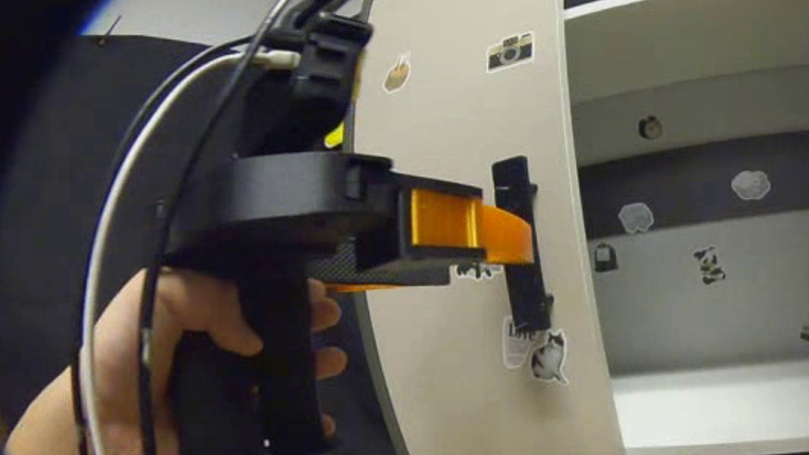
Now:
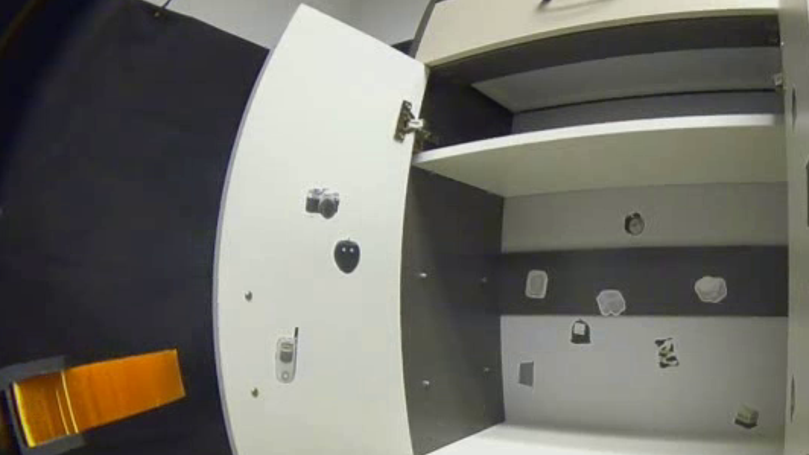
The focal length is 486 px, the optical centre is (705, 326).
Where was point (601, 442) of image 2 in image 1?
[649, 381]
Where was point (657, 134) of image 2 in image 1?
[670, 1]
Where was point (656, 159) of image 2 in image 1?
[668, 40]
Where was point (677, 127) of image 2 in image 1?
out of view
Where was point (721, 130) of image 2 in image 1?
out of view
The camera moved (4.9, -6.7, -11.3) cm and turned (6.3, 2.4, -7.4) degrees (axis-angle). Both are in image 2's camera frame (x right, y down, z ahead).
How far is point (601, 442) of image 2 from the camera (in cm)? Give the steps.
Match in image 1: (649, 381)
Lens distortion: too large to triangulate
Estimated depth: about 72.6 cm
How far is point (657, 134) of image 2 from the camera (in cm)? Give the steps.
Match in image 1: (670, 1)
Lens distortion: too large to triangulate
Estimated depth: about 52.2 cm
